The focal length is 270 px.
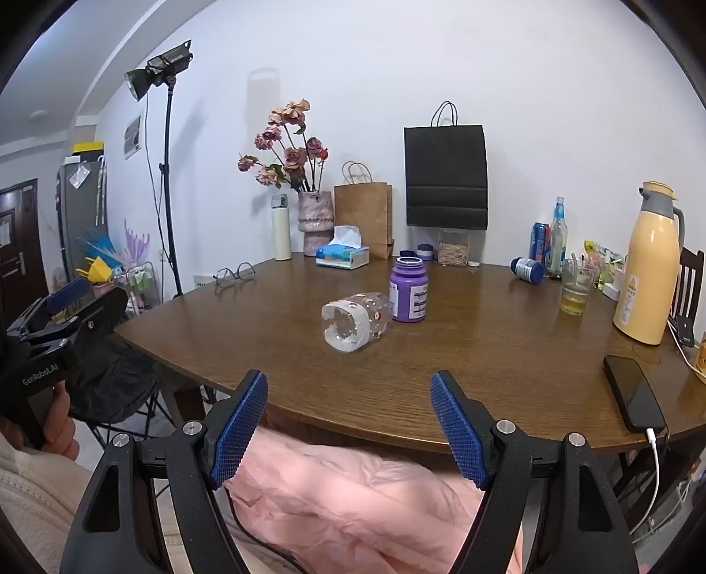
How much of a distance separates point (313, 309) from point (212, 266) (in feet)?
3.717

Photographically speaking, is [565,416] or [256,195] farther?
[256,195]

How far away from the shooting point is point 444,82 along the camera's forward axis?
688mm

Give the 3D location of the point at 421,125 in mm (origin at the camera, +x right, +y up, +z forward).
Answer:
(257, 613, 787)

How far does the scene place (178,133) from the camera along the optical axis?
1174mm

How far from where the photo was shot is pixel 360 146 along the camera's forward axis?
2.938 feet

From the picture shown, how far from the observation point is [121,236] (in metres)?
1.744

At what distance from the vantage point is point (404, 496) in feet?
0.642

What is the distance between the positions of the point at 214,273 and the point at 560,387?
61.12 inches

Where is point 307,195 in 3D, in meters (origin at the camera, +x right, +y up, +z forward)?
(-0.148, 0.371, 0.911)

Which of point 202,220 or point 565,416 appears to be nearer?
point 565,416

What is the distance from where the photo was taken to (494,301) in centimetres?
52.5

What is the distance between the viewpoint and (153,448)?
0.198 feet

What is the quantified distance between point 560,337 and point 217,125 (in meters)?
1.596

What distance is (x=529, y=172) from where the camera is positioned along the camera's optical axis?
70.3 cm

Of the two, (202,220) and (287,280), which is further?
(202,220)

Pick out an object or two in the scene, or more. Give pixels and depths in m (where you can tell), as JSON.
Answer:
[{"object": "clear cup", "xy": [356, 326]}, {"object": "purple jar", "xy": [408, 290], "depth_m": 0.423}]

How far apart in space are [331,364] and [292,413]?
0.094m
